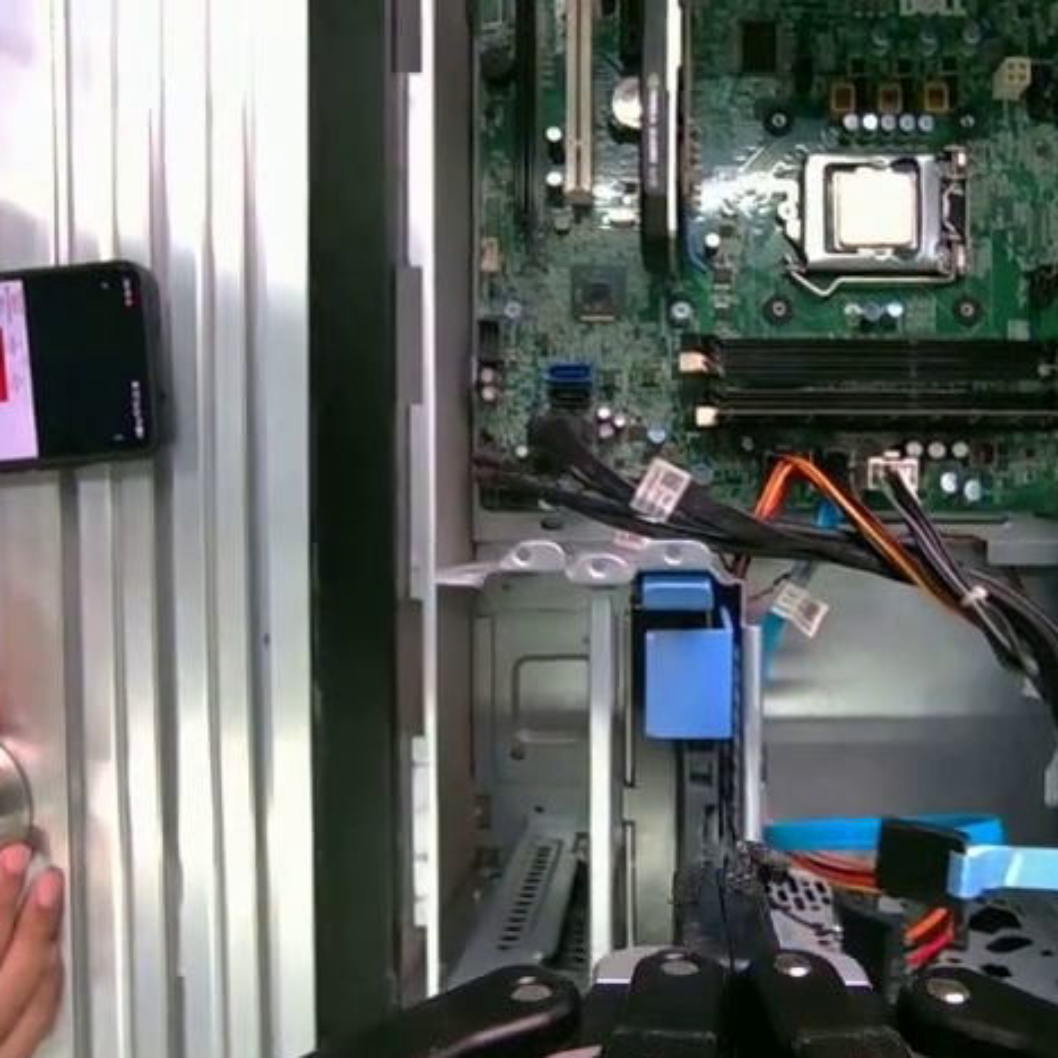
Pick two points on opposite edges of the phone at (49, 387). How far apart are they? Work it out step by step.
Actual size ≈ 7.8 cm
Edges: (40, 270), (55, 462)
Size in pixels = √((55 − 40)² + (462 − 270)²) = 193 px
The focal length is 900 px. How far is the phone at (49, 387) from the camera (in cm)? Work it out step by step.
Distance = focal length × actual size / size in pixels = 900 × 7.8 / 193 = 36.4 cm
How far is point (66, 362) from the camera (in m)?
0.36
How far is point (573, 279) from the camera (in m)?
0.35
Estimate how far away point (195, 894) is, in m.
0.38
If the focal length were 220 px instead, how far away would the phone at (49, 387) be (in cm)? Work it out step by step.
Distance = focal length × actual size / size in pixels = 220 × 7.8 / 193 = 8.9 cm
